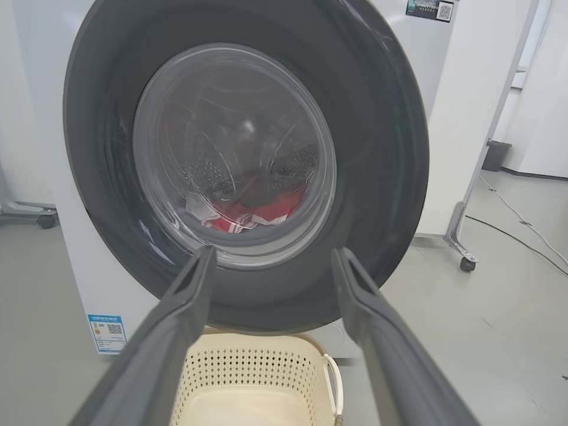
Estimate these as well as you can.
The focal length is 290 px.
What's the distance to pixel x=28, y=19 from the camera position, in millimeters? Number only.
372
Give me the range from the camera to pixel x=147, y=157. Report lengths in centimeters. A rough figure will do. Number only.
46
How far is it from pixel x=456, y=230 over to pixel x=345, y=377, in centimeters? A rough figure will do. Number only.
92
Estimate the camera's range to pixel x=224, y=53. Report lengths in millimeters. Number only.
402
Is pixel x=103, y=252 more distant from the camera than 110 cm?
No
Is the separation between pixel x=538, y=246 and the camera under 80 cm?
No
